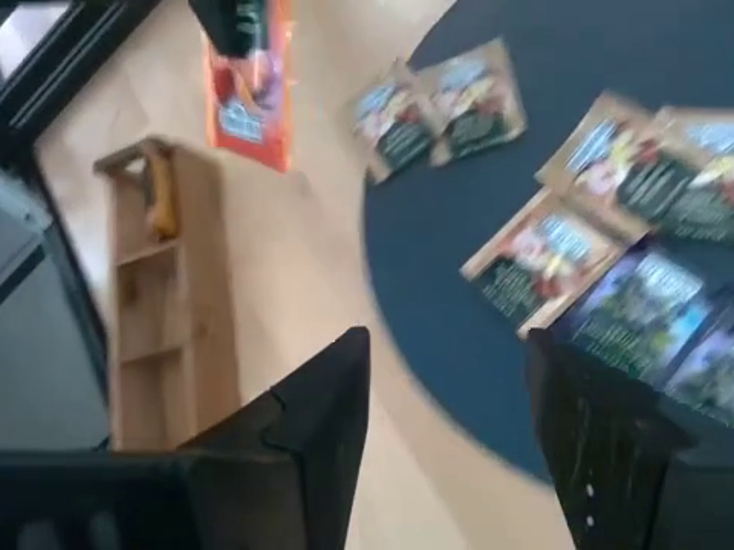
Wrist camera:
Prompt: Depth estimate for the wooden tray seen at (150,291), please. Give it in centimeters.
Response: Maybe 42.2 centimeters.

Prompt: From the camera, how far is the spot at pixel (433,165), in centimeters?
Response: I'd say 34.9 centimeters.

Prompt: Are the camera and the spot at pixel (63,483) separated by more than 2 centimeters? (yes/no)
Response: Yes.

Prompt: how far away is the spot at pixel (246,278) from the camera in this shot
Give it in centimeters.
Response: I'd say 40.6 centimeters.

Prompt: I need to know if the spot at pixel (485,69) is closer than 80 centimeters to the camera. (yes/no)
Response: Yes.

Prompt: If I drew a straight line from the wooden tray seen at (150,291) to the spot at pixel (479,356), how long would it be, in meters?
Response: About 0.274 meters.

